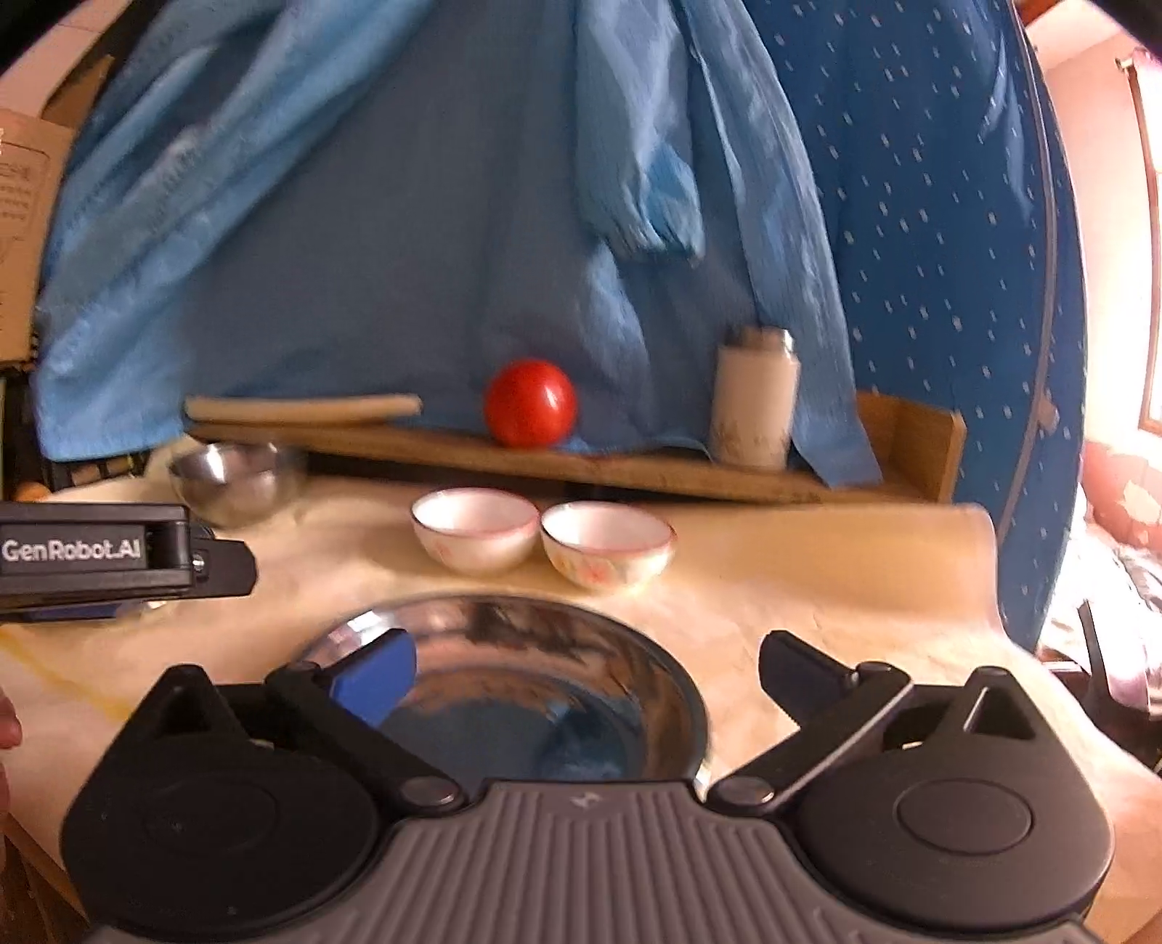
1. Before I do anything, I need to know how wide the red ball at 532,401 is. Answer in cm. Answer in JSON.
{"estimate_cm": 7.0}
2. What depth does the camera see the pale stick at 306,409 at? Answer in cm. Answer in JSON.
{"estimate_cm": 41.5}
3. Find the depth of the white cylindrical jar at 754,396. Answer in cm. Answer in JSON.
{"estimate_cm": 38.4}
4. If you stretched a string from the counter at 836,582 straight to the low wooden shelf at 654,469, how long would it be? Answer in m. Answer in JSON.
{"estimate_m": 0.153}
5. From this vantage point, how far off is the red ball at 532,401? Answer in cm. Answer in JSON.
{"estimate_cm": 38.1}
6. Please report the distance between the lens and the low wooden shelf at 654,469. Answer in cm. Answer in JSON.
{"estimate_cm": 38.1}
